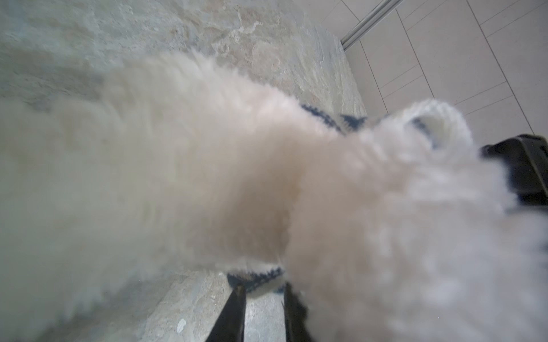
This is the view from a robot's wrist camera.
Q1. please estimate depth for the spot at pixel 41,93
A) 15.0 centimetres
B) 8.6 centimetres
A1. A)

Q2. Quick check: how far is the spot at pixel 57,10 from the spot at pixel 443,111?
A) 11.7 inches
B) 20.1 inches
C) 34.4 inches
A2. A)

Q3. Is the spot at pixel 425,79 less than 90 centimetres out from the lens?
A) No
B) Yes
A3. B)

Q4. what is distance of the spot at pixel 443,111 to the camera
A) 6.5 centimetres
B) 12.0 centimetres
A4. A)

